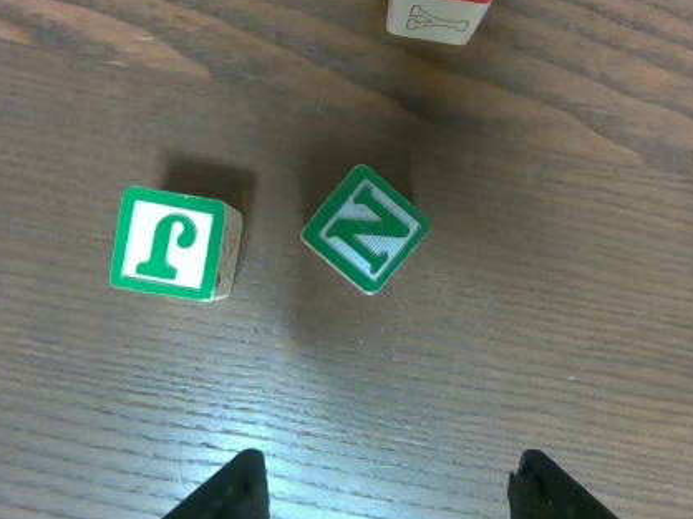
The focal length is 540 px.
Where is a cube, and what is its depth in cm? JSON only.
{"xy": [365, 231], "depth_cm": 16.2}
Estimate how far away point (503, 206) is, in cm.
19.6
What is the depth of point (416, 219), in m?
0.16
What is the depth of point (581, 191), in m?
0.20
